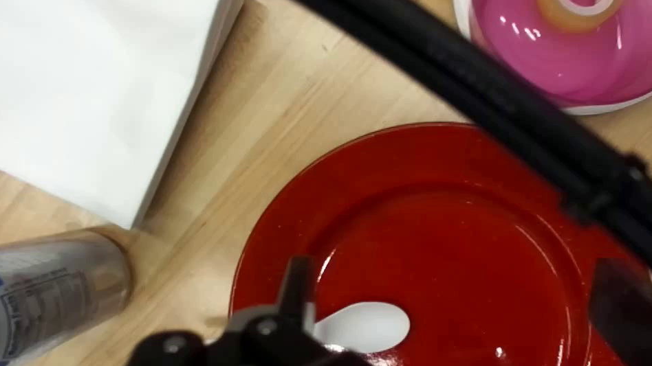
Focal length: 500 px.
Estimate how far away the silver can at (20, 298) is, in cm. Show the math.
Physical size ≈ 6.1 cm
Edges: (10, 244), (31, 357)
Size in pixels = √((31 − 10)² + (357 − 244)²) = 115 px
Distance = focal length × physical size ÷ size in pixels = 500 × 6.1 ÷ 115 = 26.5 cm
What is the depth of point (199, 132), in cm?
34.0
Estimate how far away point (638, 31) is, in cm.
29.8
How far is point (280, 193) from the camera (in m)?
0.310
